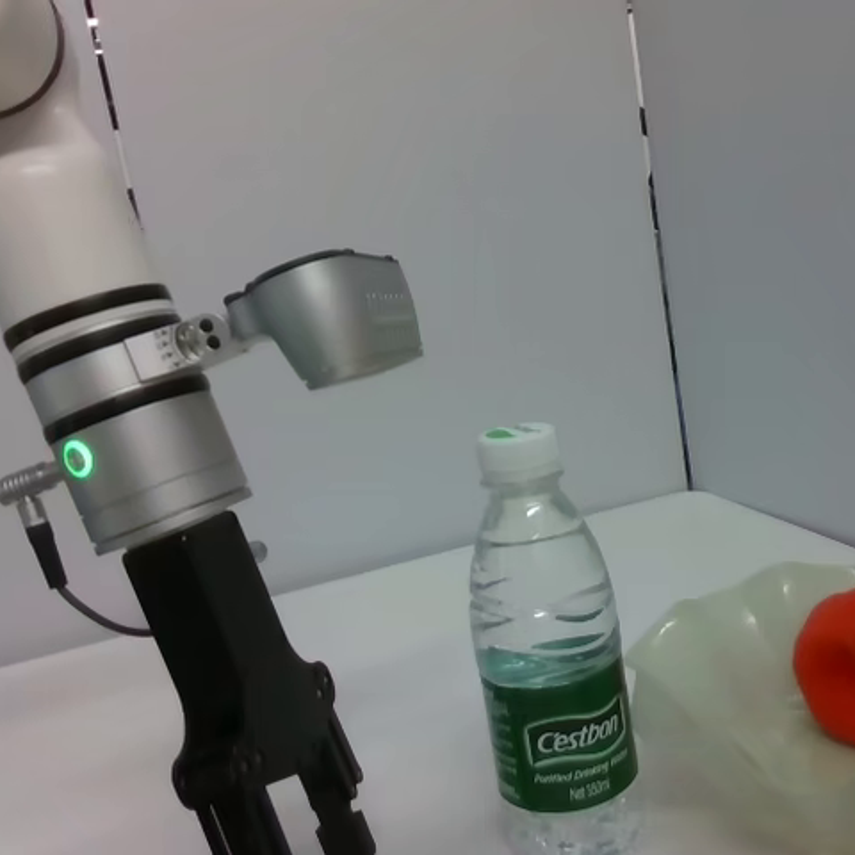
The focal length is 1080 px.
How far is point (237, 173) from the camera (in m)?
0.800
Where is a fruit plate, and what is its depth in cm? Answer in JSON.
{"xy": [718, 702], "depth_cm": 52.5}
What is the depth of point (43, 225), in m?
0.338
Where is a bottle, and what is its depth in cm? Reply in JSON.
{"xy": [544, 610], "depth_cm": 42.1}
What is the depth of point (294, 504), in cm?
85.8
